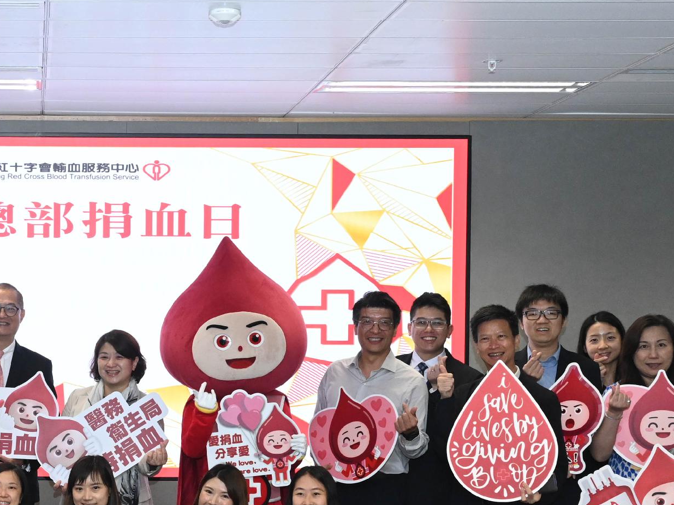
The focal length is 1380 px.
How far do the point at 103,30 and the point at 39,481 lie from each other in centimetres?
186

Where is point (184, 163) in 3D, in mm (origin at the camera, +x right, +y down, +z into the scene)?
(-803, -470, 7263)

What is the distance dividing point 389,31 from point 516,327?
1296 millimetres

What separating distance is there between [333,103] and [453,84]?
68 centimetres

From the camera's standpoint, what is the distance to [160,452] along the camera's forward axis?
512cm

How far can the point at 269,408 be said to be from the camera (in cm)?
535

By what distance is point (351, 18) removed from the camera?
5.02 m

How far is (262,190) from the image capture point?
7356 mm

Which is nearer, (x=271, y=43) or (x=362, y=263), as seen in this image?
(x=271, y=43)

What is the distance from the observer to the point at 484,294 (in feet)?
25.0

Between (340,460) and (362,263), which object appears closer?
(340,460)

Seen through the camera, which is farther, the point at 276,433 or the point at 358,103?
the point at 358,103

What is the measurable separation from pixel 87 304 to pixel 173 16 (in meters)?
2.59

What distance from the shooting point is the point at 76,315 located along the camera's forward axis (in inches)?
280

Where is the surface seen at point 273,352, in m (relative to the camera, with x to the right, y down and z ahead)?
(-0.27, 0.42, 5.87)

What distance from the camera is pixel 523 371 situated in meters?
5.64

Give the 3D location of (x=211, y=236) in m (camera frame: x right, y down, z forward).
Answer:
(-0.66, -0.08, 7.26)

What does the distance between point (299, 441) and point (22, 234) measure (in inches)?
95.8

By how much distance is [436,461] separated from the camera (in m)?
5.38

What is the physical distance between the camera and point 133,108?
691 cm

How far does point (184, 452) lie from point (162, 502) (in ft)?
5.53
